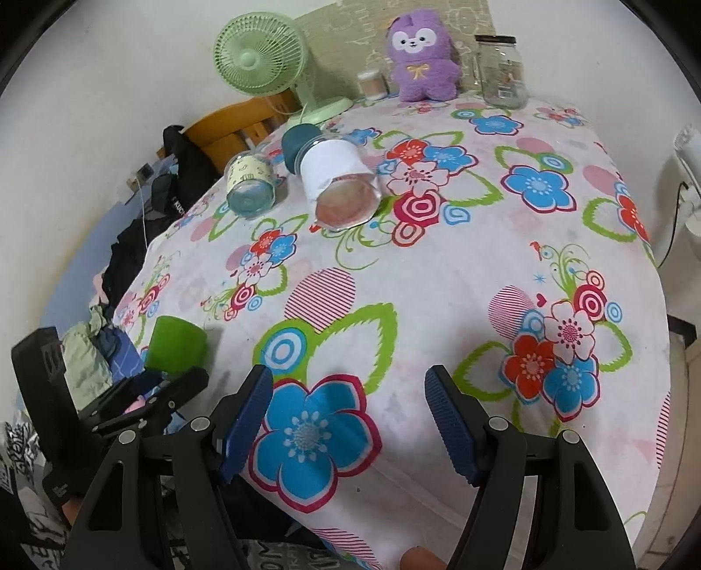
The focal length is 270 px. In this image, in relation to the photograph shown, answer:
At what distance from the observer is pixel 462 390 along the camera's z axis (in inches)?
5.34

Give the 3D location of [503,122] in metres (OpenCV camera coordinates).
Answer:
(0.231, -0.265, 0.289)

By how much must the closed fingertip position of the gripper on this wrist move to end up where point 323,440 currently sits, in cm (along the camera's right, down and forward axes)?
(-1.6, 4.7, 1.5)

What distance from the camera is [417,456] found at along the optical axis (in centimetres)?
12.3

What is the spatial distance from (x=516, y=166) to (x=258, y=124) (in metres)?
0.803

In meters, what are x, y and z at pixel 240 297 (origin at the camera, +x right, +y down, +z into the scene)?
(-0.103, -0.003, 0.244)

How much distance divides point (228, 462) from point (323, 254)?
19.5 centimetres

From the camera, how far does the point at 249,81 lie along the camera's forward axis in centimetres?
40.1

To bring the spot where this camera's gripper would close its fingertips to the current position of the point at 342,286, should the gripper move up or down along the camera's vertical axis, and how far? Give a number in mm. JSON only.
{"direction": "up", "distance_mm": 47}

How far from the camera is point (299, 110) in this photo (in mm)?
575

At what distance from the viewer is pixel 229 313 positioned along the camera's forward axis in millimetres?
236

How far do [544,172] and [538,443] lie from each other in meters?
0.272

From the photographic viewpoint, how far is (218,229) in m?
0.351

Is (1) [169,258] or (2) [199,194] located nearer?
(1) [169,258]

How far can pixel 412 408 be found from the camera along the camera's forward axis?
0.140 metres

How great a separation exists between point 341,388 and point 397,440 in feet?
0.158

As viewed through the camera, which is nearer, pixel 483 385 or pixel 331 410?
pixel 483 385

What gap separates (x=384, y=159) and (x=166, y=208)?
1005 millimetres

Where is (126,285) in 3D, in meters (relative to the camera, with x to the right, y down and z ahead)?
(-0.950, -0.062, 0.868)

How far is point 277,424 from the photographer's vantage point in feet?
0.525

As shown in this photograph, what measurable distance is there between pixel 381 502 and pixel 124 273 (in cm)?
125.9

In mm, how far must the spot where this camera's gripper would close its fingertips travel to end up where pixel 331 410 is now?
42

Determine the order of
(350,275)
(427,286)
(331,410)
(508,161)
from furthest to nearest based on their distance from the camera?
(508,161)
(350,275)
(427,286)
(331,410)

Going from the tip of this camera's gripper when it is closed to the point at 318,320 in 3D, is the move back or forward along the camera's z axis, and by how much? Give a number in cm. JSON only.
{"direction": "forward", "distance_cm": 6.8}

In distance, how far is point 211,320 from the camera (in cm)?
24.0

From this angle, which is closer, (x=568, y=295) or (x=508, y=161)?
(x=568, y=295)

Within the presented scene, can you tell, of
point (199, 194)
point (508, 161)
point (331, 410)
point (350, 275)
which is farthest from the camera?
point (199, 194)
